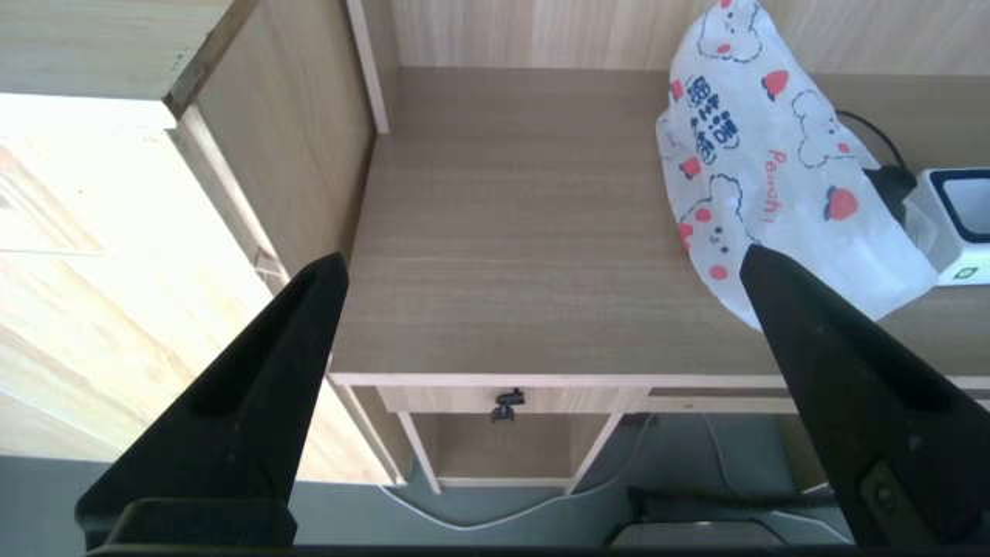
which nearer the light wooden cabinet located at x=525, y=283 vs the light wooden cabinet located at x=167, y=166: the light wooden cabinet located at x=167, y=166
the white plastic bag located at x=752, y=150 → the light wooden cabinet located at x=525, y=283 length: 24.7 cm
